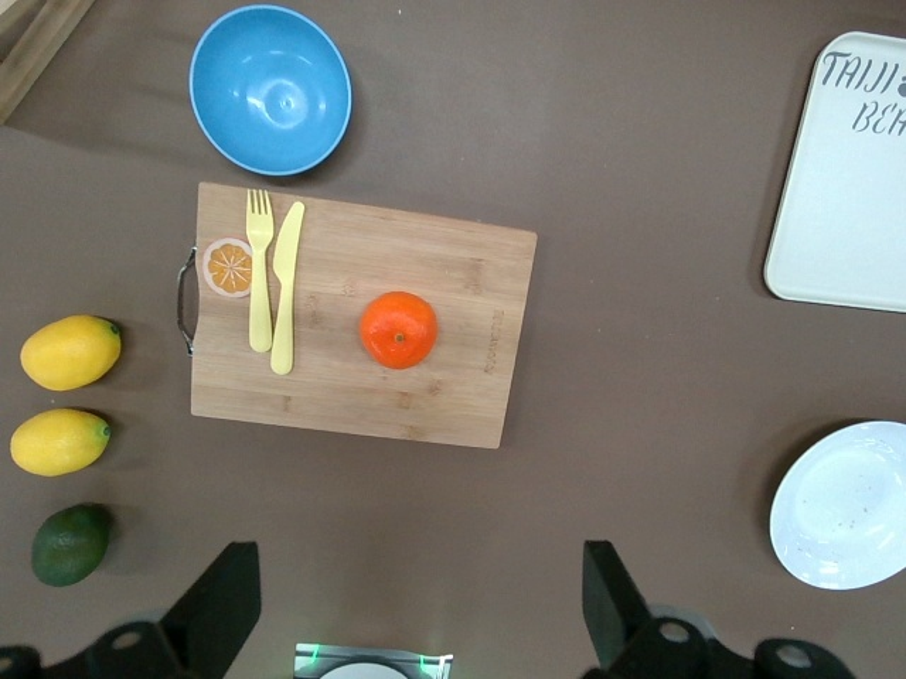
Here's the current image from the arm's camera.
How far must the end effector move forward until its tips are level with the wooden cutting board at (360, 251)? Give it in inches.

15.3 inches.

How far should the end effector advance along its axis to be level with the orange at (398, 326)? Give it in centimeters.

34.7 centimeters.

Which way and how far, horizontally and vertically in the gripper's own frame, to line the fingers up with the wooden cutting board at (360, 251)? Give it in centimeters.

Left by 8.6 centimeters / up by 12.2 centimeters.

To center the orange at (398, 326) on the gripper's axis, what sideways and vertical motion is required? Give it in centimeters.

Left by 4.5 centimeters / up by 5.0 centimeters.

